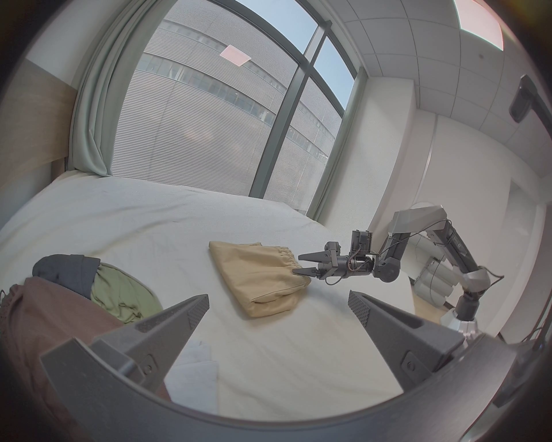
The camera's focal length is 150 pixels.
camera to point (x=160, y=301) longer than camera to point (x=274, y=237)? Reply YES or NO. NO
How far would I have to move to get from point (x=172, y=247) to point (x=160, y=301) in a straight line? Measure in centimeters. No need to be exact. 18 centimetres
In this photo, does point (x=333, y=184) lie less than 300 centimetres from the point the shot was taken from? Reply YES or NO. YES
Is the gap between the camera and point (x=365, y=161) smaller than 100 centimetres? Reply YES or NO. NO
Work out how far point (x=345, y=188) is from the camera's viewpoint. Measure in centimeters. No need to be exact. 198 centimetres
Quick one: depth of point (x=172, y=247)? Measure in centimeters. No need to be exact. 36 centimetres
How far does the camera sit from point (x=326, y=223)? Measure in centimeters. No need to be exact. 215 centimetres
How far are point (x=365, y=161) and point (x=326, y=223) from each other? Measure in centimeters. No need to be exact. 105 centimetres
